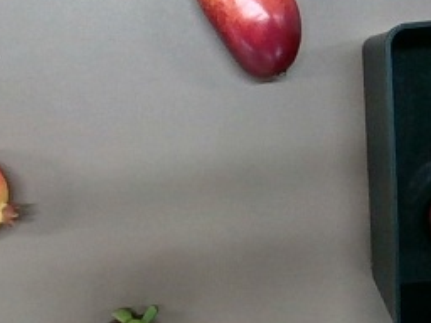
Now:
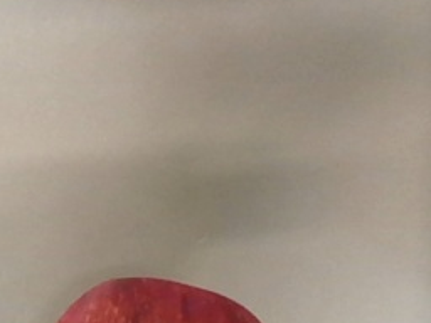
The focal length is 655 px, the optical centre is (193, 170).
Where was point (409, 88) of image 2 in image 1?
[322, 144]
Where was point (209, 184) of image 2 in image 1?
[223, 196]
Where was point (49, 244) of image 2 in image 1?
[136, 232]
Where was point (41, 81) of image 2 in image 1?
[141, 139]
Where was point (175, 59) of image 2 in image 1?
[208, 129]
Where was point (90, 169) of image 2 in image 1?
[162, 187]
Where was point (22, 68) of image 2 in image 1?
[133, 133]
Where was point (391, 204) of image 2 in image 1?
[319, 208]
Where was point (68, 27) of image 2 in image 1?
[157, 113]
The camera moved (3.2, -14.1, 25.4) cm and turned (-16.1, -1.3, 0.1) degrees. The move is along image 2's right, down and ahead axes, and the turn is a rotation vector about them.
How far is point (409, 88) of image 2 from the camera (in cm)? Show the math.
Match in image 1: (322, 144)
Lens distortion: small
Corrected for the turn = (322, 144) rotated by (16.1, 1.3, -0.1) degrees = (345, -48)
Disparity in y = -48 - 88 = -136 px
Pixels from centre = -48 - 170 = -218 px
Depth = (focal length · move down - pixels from centre · move ahead) / disparity = (655 · (-14.1) - (-218) · 25.4) / (-136) = (-9235.5 - (-5537.2)) / (-136) = -3698.3 / (-136) = 27.2 cm
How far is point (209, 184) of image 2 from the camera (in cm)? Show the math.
Match in image 1: (223, 196)
Lens distortion: small
Corrected for the turn = (223, 196) rotated by (16.1, 1.3, -0.1) degrees = (239, 9)
Disparity in y = 9 - 184 = -175 px
Pixels from centre = 9 - 170 = -161 px
Depth = (focal length · move down - pixels from centre · move ahead) / disparity = (655 · (-14.1) - (-161) · 25.4) / (-175) = (-9235.5 - (-4089.4)) / (-175) = -5146.1 / (-175) = 29.4 cm
